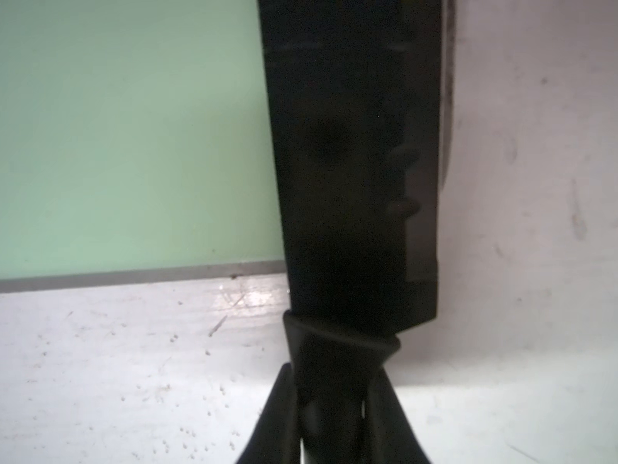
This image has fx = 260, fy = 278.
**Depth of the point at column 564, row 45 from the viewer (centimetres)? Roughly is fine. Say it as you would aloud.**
Six centimetres

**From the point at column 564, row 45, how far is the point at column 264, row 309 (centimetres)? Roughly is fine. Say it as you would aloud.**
Eleven centimetres

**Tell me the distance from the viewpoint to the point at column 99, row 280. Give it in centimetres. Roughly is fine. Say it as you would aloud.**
Ten centimetres

